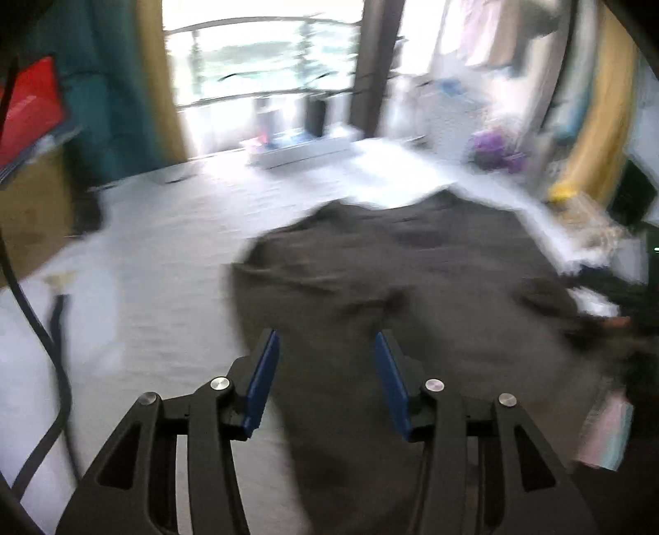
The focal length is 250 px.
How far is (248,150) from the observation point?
34.6cm

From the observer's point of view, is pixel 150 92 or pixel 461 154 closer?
pixel 150 92

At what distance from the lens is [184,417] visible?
60 mm

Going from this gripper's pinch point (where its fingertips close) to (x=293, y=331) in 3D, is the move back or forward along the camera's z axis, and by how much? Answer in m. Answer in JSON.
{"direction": "forward", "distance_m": 0.053}

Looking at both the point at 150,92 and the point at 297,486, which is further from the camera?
the point at 150,92

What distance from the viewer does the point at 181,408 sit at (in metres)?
0.063

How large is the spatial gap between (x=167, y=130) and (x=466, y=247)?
44.9 centimetres

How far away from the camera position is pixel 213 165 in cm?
34.0

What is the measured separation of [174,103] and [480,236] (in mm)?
461

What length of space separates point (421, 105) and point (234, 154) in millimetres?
373

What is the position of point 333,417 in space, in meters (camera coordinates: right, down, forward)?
(0.004, 0.100, 0.155)

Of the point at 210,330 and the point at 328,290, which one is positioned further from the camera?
the point at 328,290

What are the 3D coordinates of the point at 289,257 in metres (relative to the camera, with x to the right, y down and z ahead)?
(-0.034, -0.014, 0.227)

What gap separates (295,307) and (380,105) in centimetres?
46.2

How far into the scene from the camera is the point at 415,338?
19.9cm

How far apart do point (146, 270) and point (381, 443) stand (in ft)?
0.863

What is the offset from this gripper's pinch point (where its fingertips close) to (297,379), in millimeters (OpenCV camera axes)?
(-21, 41, 36)

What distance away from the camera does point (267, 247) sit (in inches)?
8.74

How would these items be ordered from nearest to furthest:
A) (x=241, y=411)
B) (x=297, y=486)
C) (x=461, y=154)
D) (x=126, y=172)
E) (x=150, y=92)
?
(x=241, y=411), (x=297, y=486), (x=150, y=92), (x=126, y=172), (x=461, y=154)

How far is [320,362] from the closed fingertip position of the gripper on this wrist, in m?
0.056

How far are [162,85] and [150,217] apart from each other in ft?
0.609

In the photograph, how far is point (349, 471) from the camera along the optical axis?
12.9cm

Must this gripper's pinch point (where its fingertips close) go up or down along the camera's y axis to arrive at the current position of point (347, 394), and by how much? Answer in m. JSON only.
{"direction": "down", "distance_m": 0.052}

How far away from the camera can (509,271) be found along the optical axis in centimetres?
25.5

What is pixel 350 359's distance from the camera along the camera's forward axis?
18.3 cm

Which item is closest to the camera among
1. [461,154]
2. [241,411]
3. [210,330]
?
[241,411]

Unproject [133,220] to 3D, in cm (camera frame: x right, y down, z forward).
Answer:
(-25.1, -6.7, 25.1)
